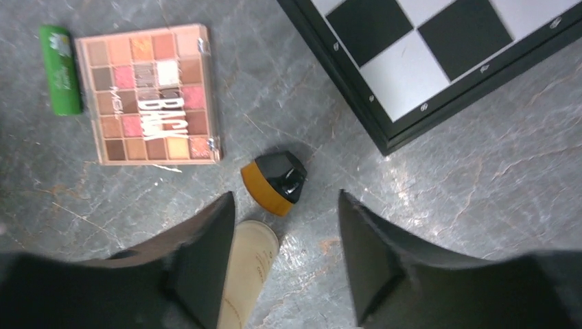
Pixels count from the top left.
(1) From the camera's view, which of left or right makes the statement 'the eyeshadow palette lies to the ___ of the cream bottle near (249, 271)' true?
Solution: left
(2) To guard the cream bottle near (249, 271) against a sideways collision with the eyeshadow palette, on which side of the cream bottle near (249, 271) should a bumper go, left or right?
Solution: left
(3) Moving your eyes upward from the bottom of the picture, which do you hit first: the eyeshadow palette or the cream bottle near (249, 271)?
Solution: the cream bottle
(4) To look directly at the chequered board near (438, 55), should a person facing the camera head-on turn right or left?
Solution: left
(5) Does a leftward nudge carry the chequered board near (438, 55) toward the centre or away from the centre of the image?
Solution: toward the centre
